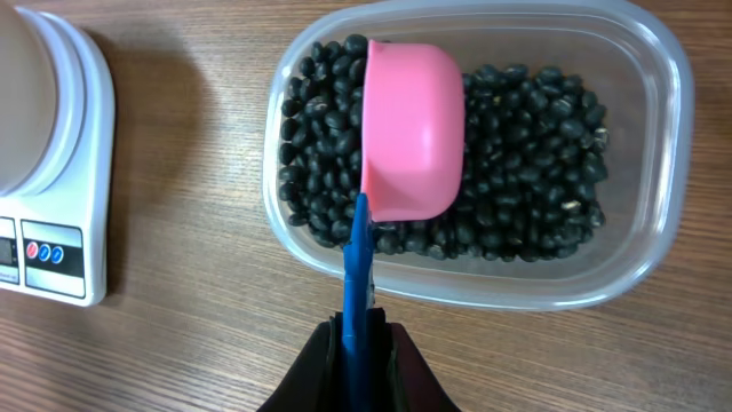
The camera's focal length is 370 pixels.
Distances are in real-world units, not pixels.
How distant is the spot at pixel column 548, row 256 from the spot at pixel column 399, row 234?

The spot at pixel column 399, row 234 and the spot at pixel column 548, row 256 are 6.8cm apart.

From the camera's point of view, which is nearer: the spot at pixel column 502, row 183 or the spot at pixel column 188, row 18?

Looking at the spot at pixel column 502, row 183 and the spot at pixel column 188, row 18, the camera sits closer to the spot at pixel column 502, row 183.

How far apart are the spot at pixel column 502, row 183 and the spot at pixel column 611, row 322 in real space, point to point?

The direct distance between the spot at pixel column 502, row 183 and the spot at pixel column 611, row 322 works out to 9.6cm.

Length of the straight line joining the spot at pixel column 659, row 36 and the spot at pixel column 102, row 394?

The straight-line distance between the spot at pixel column 659, row 36 and the spot at pixel column 102, row 394 is 40.8cm.

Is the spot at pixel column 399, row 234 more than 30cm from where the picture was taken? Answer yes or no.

no

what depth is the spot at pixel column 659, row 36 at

The spot at pixel column 659, row 36 lies at roughly 12.4cm from the camera.

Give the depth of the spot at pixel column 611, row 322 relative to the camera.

As far as I can tell, the spot at pixel column 611, row 322 is 19.2cm from the camera.

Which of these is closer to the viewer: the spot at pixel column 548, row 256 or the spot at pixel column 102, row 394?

Between the spot at pixel column 548, row 256 and the spot at pixel column 102, row 394, the one that comes first in depth is the spot at pixel column 548, row 256.

